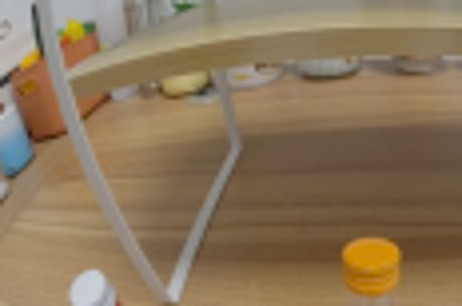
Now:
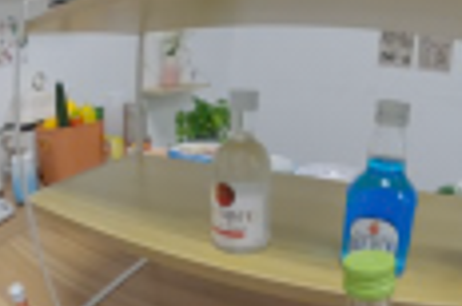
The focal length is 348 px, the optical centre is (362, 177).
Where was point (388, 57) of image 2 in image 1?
out of view
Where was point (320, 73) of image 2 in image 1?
out of view
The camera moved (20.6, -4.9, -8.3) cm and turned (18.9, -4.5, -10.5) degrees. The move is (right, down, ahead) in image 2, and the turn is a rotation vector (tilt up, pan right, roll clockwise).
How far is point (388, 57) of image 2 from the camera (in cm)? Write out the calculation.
Match in image 1: out of view, so can't triangulate
Depth ≈ 188.0 cm
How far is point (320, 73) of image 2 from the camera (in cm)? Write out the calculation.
Match in image 1: out of view, so can't triangulate
Depth ≈ 195.1 cm
